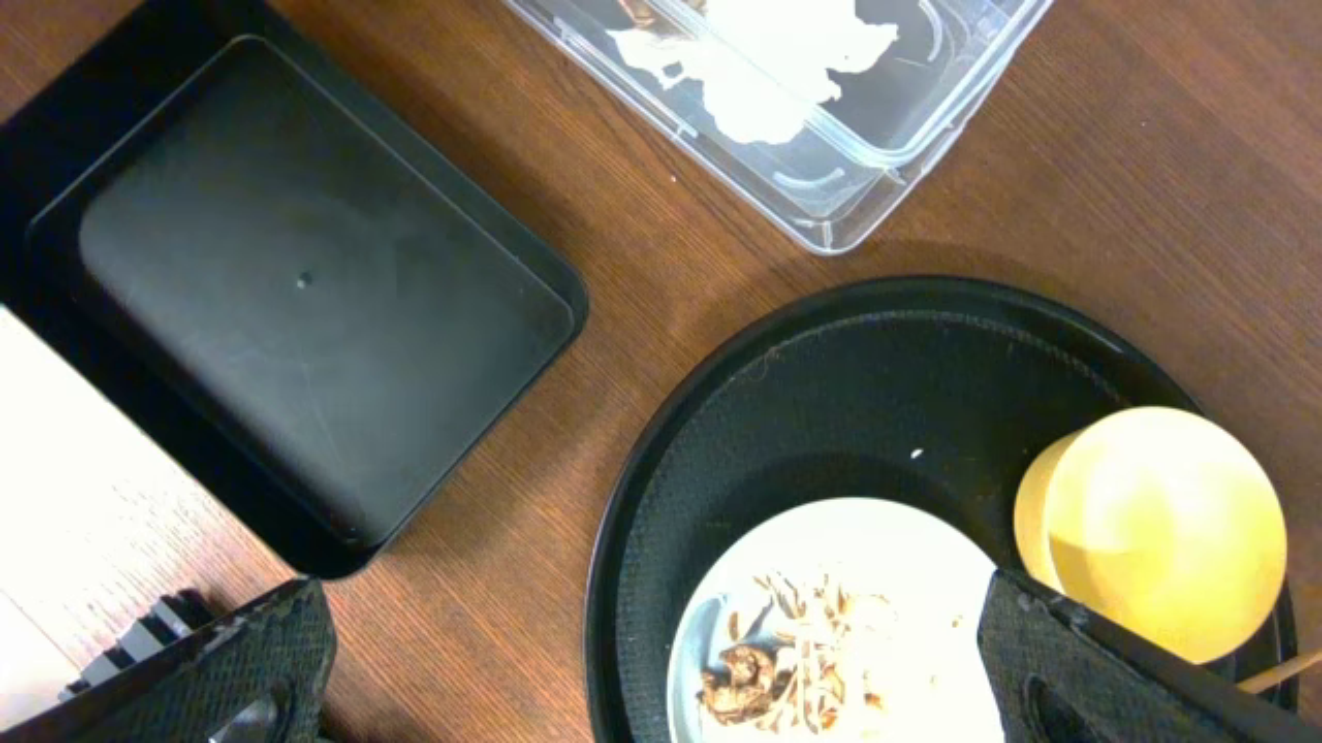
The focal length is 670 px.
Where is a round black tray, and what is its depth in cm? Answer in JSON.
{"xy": [897, 391], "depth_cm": 36.5}
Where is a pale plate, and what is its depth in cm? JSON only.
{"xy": [897, 554], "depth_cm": 34.6}
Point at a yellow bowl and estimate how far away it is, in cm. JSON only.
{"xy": [1149, 523], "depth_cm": 35.3}
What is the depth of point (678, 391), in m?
0.345
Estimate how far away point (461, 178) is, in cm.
34.1
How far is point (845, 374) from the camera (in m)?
0.363
